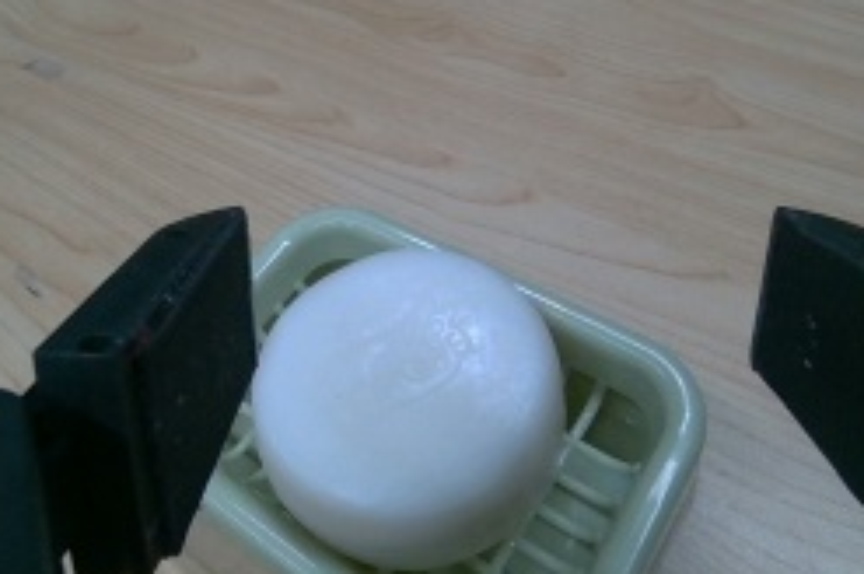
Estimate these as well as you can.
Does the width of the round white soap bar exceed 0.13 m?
no
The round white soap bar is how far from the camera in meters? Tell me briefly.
Depth: 0.154 m.
